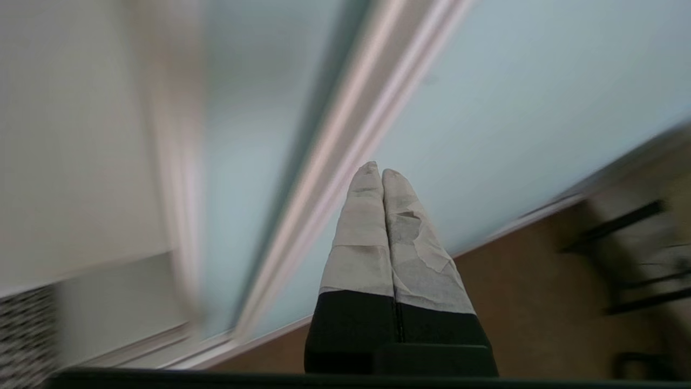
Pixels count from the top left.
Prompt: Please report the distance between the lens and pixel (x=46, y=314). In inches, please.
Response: 24.4

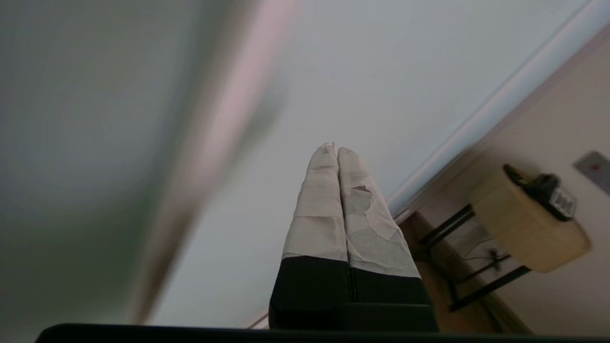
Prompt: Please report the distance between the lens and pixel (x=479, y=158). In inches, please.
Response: 54.8

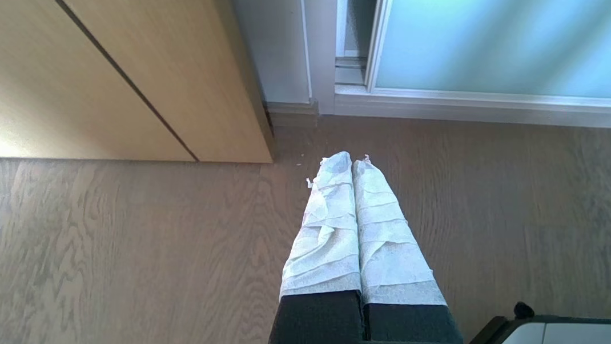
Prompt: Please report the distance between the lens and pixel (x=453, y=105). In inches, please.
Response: 29.3

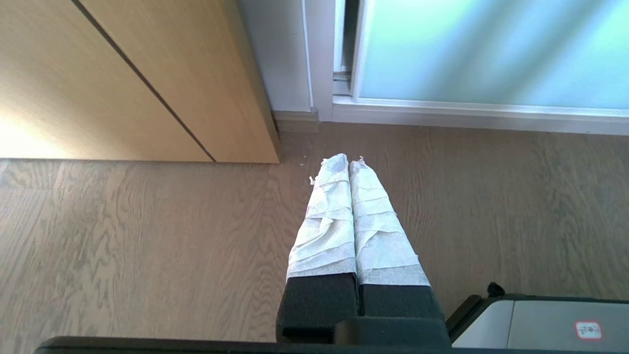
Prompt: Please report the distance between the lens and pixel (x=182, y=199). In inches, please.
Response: 28.6

